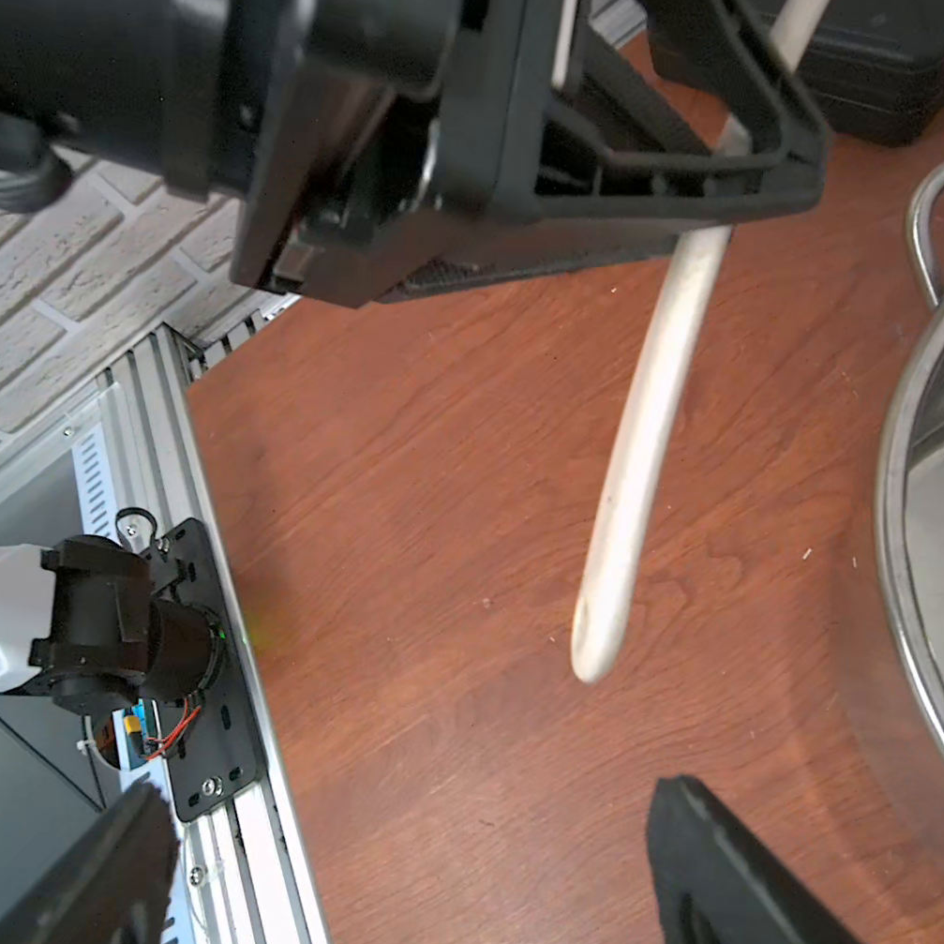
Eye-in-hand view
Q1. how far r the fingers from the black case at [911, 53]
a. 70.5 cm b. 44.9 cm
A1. b.

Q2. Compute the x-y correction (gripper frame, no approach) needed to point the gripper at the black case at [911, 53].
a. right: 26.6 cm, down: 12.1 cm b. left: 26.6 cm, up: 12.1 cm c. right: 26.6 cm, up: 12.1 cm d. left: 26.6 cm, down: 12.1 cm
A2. c.

